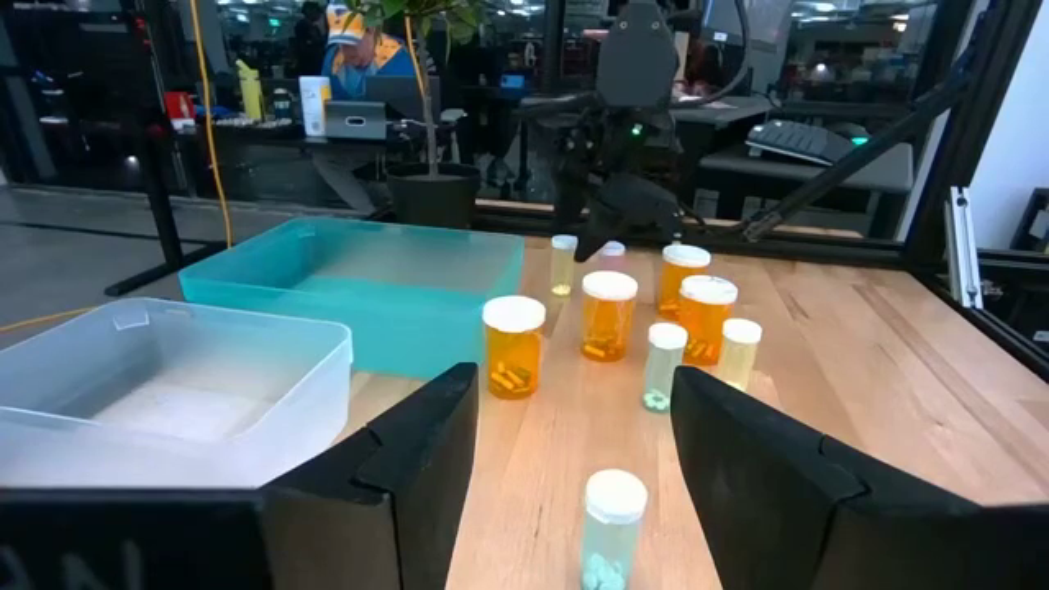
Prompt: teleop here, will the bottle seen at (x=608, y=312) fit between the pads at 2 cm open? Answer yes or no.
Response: no

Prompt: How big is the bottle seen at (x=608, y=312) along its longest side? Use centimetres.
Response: 7.4

